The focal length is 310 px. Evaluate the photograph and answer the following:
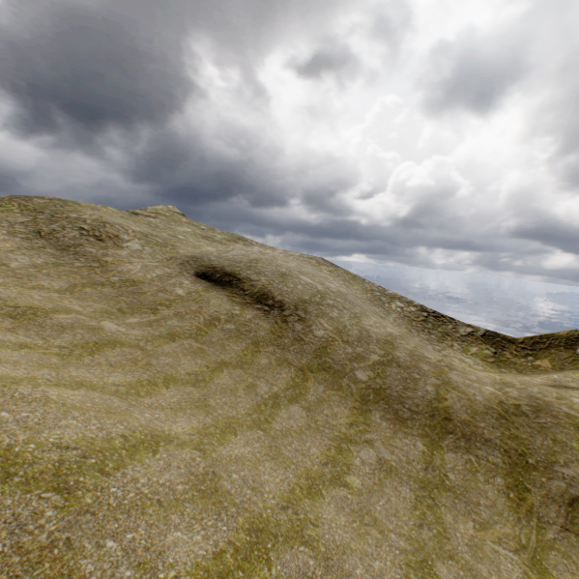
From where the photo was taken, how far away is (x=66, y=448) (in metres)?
5.56

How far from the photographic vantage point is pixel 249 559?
560 cm

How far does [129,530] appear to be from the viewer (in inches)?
191

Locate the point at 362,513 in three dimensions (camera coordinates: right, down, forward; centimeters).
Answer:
(201, 614, 852)

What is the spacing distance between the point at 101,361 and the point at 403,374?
14.0m

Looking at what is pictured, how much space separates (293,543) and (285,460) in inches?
121

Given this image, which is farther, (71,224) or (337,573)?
(71,224)

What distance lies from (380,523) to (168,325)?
1253 cm

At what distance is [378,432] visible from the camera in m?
12.9

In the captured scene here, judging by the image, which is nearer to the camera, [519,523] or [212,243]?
[519,523]

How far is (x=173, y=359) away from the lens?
43.3ft

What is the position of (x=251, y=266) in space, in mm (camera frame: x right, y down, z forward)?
(-3032, -1867, 24981)

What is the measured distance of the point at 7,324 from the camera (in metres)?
10.9

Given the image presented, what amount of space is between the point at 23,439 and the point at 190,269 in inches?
770

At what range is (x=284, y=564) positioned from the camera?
19.3 ft

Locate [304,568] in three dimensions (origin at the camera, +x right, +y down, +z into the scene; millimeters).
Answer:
(299, 5345, 5989)

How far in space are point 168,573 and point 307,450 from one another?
254 inches

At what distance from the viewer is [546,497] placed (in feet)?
37.0

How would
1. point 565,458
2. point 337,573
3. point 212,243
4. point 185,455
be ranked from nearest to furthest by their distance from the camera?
point 337,573
point 185,455
point 565,458
point 212,243

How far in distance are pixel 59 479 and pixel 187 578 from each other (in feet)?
8.13

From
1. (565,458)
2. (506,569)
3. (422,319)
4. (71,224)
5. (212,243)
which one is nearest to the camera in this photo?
(506,569)

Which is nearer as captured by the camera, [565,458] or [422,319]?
[565,458]

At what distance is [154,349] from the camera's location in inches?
527
